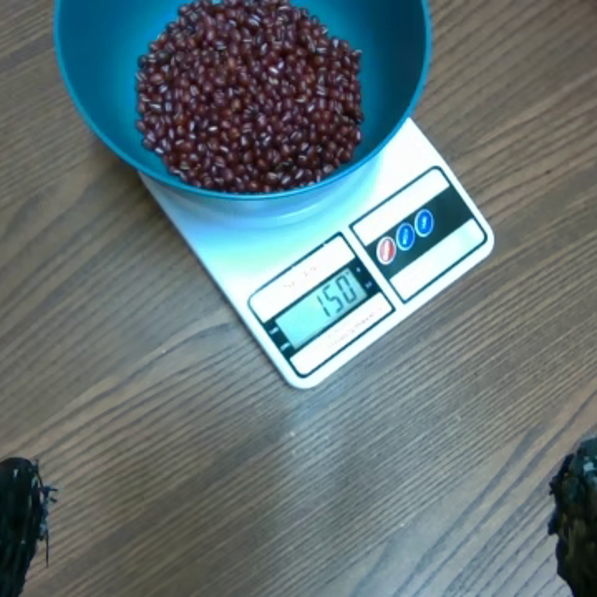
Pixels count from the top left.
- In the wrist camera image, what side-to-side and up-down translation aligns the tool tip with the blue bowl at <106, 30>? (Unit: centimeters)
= left by 9.7; up by 7.6
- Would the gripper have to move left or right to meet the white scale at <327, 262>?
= right
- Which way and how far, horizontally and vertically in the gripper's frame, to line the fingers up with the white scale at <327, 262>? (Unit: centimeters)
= right by 1.3; down by 4.3
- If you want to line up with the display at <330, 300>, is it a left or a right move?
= right
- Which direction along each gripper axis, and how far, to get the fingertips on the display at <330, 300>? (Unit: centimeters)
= right by 1.4; down by 6.2; forward by 20.3
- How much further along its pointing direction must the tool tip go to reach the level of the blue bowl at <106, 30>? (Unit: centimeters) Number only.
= 22.3
